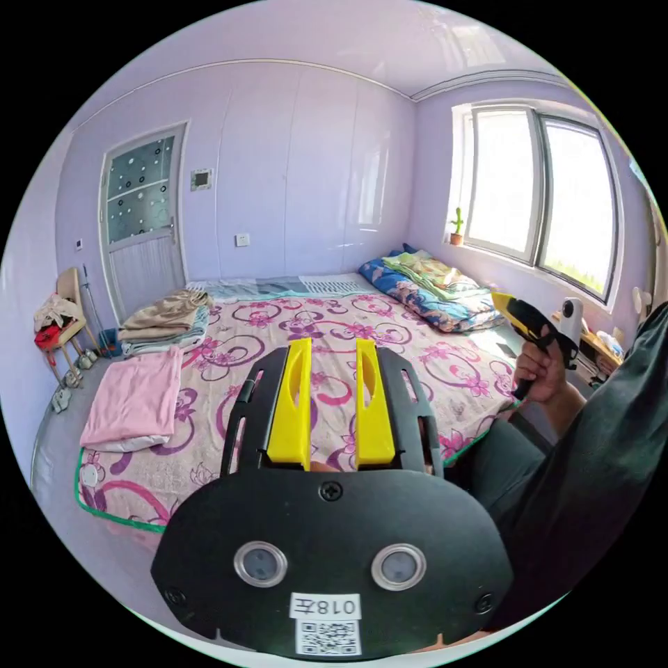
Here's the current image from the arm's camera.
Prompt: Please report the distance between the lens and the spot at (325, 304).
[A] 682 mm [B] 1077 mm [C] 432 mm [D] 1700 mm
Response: B

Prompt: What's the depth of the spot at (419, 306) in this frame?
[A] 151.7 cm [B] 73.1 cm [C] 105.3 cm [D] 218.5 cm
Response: C

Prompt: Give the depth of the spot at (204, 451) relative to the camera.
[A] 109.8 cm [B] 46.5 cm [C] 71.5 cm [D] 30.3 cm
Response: D

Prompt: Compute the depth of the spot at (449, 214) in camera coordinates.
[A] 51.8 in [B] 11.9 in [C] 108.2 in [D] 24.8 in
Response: A

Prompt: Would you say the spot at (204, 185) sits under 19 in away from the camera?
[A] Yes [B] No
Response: B

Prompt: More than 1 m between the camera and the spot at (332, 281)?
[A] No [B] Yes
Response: B

